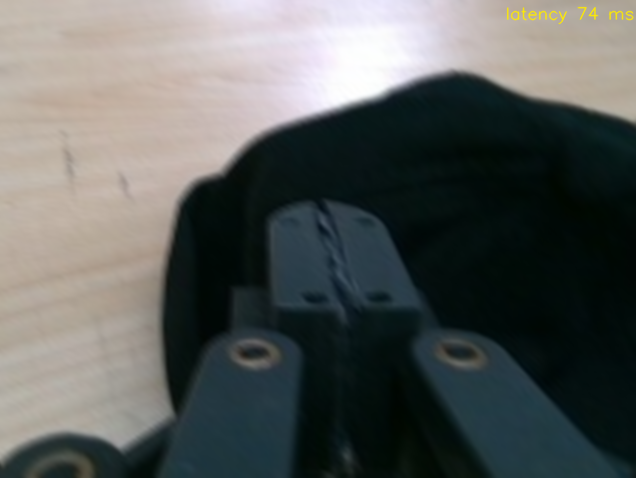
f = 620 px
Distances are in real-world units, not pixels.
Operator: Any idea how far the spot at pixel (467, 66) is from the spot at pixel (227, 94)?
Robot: Around 14.2 centimeters.
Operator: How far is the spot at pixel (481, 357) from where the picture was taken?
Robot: Around 7.5 centimeters.
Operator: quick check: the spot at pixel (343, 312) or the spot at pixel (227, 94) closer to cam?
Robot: The spot at pixel (343, 312).
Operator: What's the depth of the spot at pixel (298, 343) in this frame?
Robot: Around 8.2 centimeters.
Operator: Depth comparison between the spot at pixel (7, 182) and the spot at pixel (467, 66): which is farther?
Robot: The spot at pixel (467, 66).
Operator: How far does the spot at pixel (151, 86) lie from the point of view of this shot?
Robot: Around 29.3 centimeters.
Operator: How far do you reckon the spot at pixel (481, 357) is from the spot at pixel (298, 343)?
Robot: Around 2.3 centimeters.
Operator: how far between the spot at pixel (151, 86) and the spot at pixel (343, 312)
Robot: Around 24.2 centimeters.
